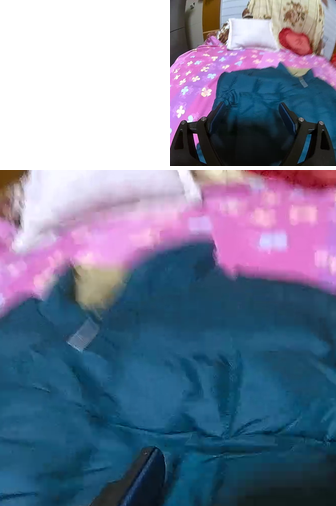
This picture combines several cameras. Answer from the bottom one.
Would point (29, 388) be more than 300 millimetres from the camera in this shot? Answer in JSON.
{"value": false}

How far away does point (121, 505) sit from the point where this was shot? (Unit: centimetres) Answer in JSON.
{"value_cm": 7.9}

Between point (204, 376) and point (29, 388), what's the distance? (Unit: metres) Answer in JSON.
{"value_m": 0.136}

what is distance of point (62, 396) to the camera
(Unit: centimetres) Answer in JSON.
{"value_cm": 20.2}

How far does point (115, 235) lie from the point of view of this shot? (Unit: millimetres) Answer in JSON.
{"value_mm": 504}

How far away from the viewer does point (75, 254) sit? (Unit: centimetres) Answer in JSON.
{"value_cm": 49.3}

